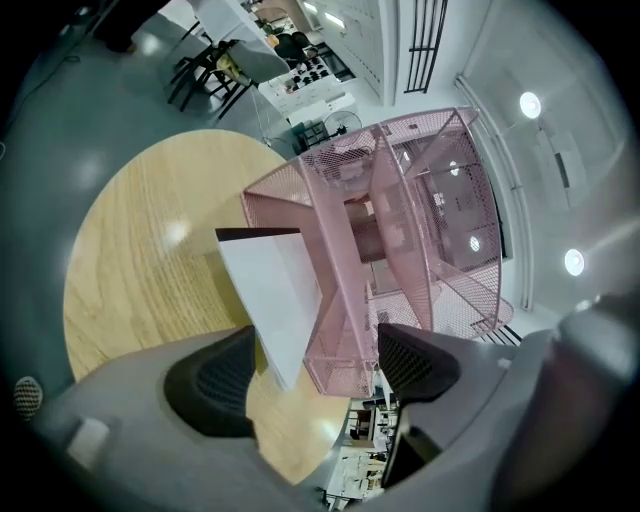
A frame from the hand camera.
Say how far the spot at pixel [203, 184] is from the spot at pixel [193, 303]. [centimeters] Reply in plain English. The estimated distance from the spot at pixel [193, 303] to the spot at pixel [203, 184] is 10 centimeters.
Measure the spot at pixel [266, 349] to the spot at pixel [206, 173], straight line. [centimeters] Reply in plain English. The distance of the spot at pixel [266, 349] from the spot at pixel [206, 173] is about 16 centimeters.
What is the distance between the camera and the spot at pixel [203, 184], in centimeters? Reply in plain English. In this image, the depth of the spot at pixel [203, 184] is roughly 11 centimeters.
Check if the spot at pixel [341, 130] is closer to camera than the spot at pixel [278, 302]. (Y/N) N.
Does the spot at pixel [206, 173] lie farther from the camera than the spot at pixel [371, 354]? (Y/N) N.
How distant is the spot at pixel [371, 354] from the spot at pixel [341, 130], in centimeters? Reply in plain English. The straight-line distance between the spot at pixel [341, 130] and the spot at pixel [371, 354] is 338 centimeters.
Range to the spot at pixel [193, 303], in centimeters? Reply in plain English. The camera sees the spot at pixel [193, 303] at a depth of 8 centimeters.
Tell me the distance from the camera to the spot at pixel [266, 349]. [centimeters] Reply in plain English. The camera is separated from the spot at pixel [266, 349] by 9 centimeters.
